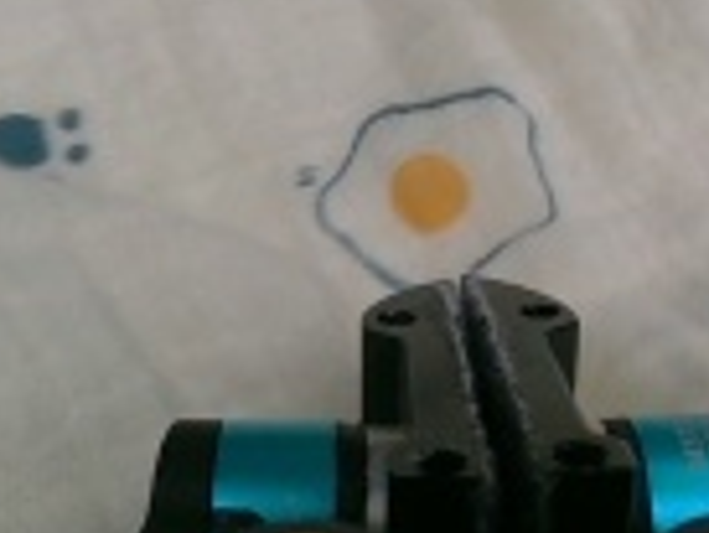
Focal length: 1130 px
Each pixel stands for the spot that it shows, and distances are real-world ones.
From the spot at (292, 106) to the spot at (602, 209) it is 4.2 centimetres.
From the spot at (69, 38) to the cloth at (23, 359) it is 4.8 centimetres.
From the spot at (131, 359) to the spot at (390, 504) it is 6.2 centimetres.
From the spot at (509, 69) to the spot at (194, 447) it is 8.0 centimetres.
